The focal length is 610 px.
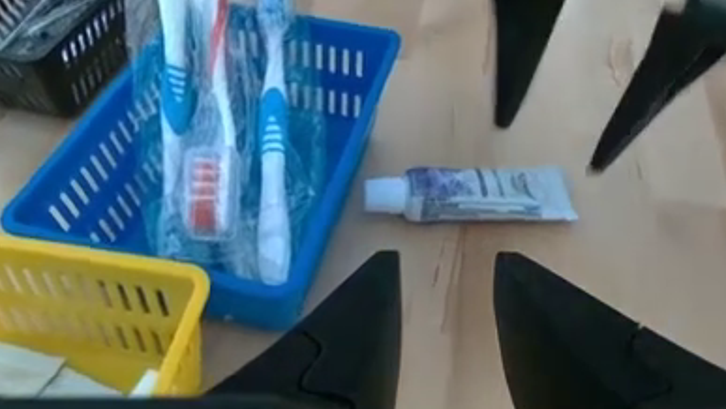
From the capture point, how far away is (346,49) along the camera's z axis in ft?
0.98

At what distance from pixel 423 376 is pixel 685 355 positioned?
0.599 ft

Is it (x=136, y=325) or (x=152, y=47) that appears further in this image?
(x=152, y=47)

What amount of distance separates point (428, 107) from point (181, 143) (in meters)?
0.14

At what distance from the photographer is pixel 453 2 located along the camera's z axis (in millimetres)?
409

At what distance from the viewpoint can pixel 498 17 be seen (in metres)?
0.25

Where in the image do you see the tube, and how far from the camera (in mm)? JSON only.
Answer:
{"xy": [475, 192], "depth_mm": 277}

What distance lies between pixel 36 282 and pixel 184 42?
0.12 metres

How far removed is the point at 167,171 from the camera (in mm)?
258

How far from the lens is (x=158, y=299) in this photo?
213 millimetres

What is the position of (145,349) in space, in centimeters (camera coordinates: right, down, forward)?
(-8.2, 5.5, 23.7)

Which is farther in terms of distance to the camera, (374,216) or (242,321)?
(374,216)

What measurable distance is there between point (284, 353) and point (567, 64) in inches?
13.43

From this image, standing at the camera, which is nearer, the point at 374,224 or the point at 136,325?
the point at 136,325

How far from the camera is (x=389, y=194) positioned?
276 millimetres

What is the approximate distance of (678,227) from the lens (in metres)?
0.29

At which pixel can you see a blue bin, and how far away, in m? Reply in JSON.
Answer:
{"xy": [336, 96], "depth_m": 0.320}

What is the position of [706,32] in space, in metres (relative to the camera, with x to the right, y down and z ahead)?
(0.118, -0.059, 0.200)

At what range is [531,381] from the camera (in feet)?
0.28
